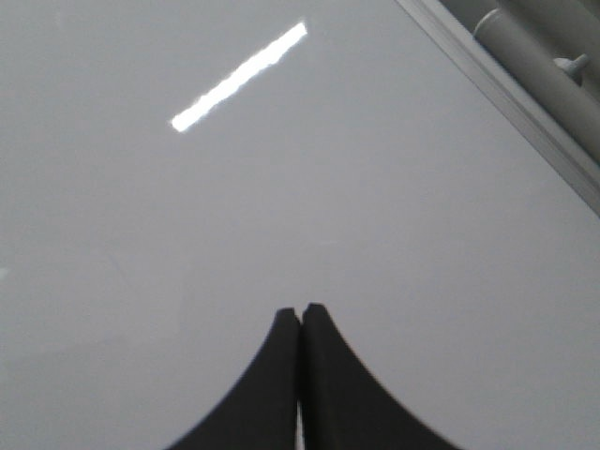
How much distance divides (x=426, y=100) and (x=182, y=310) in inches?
9.55

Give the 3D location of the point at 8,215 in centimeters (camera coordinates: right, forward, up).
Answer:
(-20.6, 32.4, 0.0)

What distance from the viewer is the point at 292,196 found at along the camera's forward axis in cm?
33.5

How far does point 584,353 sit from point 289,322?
0.950 feet

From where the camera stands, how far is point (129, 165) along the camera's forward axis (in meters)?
0.337

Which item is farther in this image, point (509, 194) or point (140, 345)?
point (509, 194)

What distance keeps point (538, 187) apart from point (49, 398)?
366 millimetres

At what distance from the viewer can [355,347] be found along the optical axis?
1.006 ft

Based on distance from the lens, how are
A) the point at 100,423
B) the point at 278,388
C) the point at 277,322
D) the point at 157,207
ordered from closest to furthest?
the point at 278,388, the point at 277,322, the point at 100,423, the point at 157,207

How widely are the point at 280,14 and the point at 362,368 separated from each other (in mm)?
361

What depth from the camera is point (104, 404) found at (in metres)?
0.292

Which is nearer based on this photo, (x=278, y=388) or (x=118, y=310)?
(x=278, y=388)

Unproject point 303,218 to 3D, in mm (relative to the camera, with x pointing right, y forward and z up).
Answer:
(0, 331, -3)

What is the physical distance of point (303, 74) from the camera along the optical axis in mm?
368

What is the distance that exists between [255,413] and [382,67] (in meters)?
0.346

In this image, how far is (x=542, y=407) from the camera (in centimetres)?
29.8

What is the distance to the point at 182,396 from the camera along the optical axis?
0.297 metres

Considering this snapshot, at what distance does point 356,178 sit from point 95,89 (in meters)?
0.211

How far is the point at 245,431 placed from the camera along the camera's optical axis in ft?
0.213

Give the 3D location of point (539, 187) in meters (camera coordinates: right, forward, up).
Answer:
(0.176, 0.345, 0.021)

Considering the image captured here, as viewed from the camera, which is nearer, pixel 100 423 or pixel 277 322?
pixel 277 322

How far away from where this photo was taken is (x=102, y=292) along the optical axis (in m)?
0.311

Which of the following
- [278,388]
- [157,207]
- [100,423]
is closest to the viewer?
[278,388]
